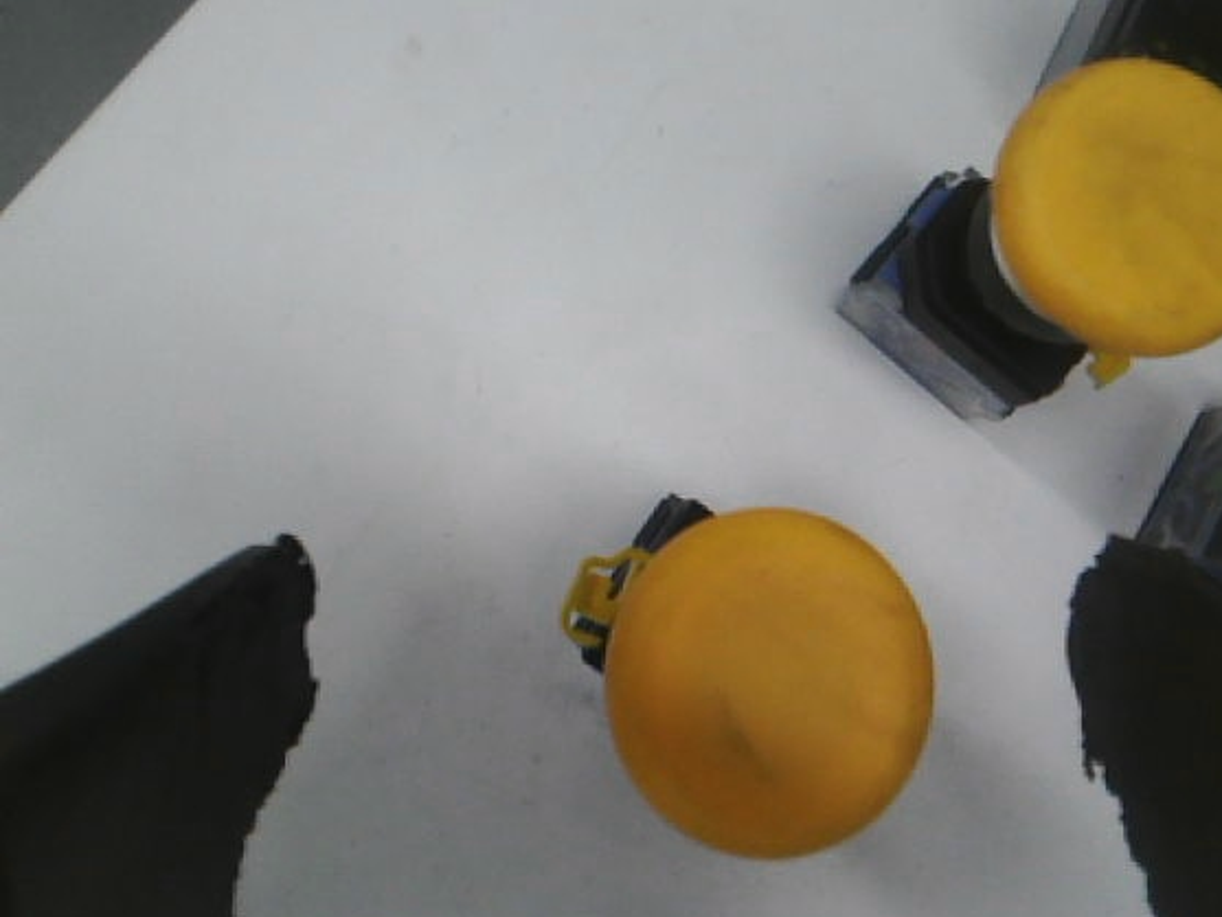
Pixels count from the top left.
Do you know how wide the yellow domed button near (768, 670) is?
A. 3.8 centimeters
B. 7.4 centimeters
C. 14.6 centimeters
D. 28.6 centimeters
A

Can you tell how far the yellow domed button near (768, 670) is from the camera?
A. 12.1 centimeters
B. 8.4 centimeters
A

